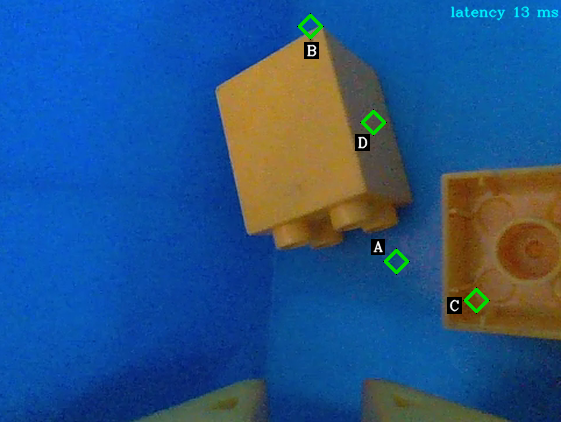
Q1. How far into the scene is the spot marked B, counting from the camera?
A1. 5.3in

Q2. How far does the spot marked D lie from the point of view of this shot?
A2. 4.2in

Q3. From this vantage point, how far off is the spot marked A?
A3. 4.6in

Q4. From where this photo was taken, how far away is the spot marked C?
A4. 3.6in

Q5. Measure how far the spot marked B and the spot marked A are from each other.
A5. 2.9in

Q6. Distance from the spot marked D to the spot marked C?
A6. 1.8in

